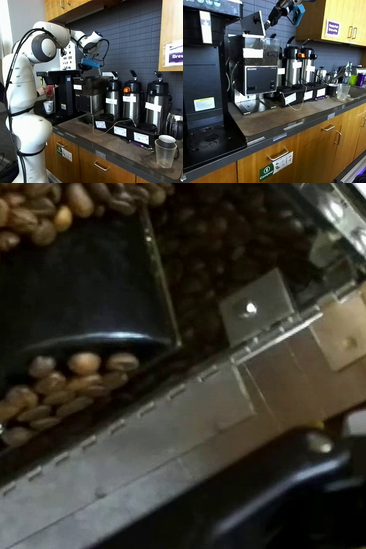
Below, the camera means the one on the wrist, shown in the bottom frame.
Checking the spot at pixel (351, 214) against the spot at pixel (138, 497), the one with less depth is the spot at pixel (351, 214).
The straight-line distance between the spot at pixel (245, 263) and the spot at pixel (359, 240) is 4.1 centimeters.
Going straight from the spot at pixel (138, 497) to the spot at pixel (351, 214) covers 11.8 centimeters.
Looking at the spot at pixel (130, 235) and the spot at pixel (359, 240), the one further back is the spot at pixel (130, 235).
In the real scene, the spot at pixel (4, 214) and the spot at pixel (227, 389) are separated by 8.6 centimeters, point to point.
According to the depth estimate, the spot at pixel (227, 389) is 21.7 centimeters from the camera.
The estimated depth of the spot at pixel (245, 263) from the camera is 21.5 centimeters.
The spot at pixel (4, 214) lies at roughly 21.1 centimeters from the camera.
